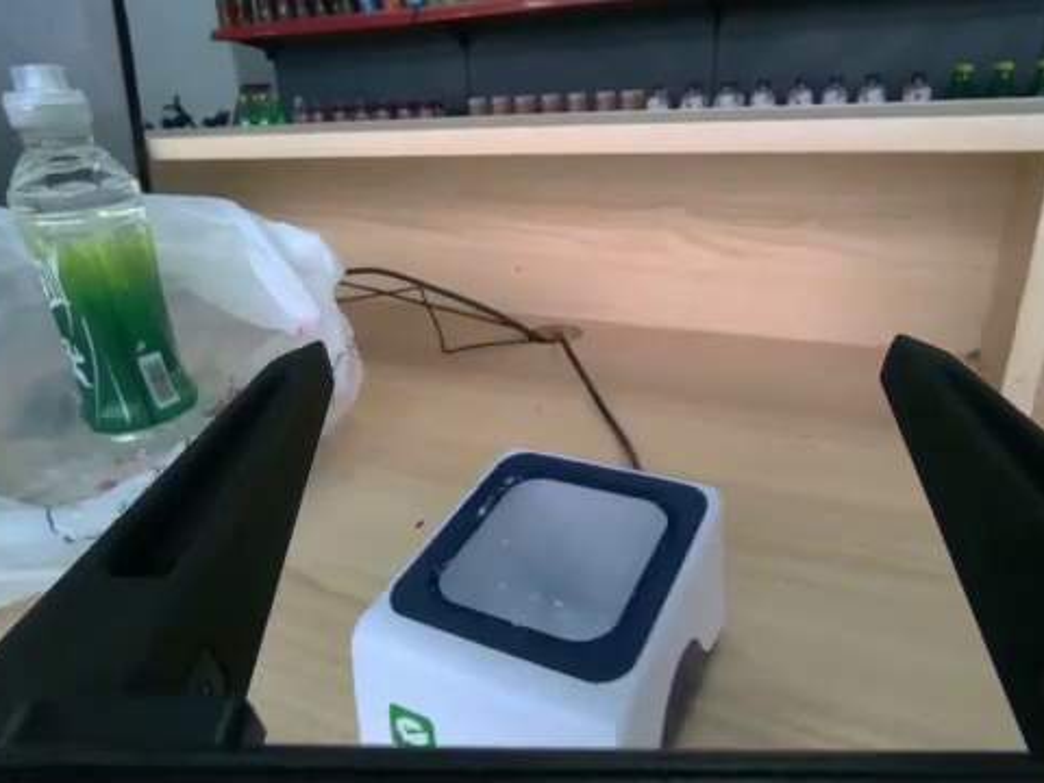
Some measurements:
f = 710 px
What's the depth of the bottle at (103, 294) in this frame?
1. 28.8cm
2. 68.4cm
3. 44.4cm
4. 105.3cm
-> 3
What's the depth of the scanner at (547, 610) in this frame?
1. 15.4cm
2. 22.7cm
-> 2
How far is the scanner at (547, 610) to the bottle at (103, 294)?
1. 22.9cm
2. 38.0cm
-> 2
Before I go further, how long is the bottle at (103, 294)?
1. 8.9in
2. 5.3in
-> 1
